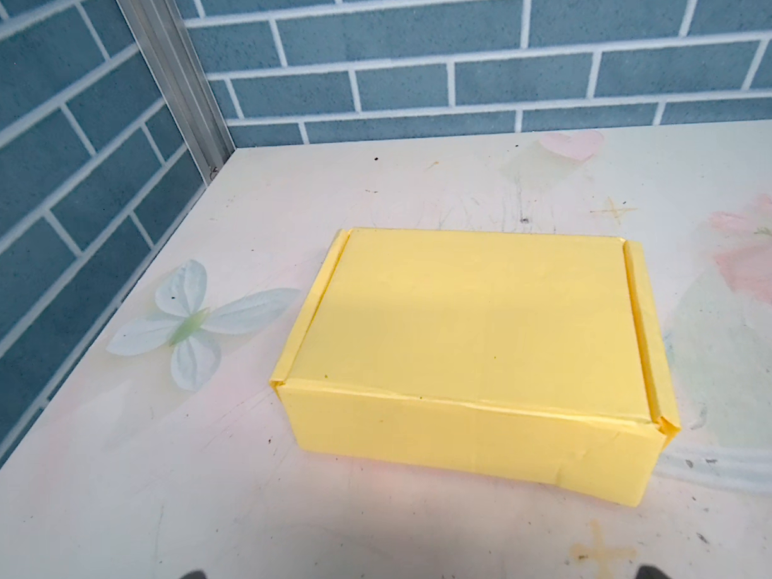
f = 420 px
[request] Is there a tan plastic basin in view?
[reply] no
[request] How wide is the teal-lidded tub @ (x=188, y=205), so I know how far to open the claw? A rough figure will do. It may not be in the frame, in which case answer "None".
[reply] None
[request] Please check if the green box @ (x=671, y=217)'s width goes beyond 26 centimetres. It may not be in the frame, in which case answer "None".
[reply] None
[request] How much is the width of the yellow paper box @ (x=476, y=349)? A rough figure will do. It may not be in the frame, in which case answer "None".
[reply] 11 centimetres
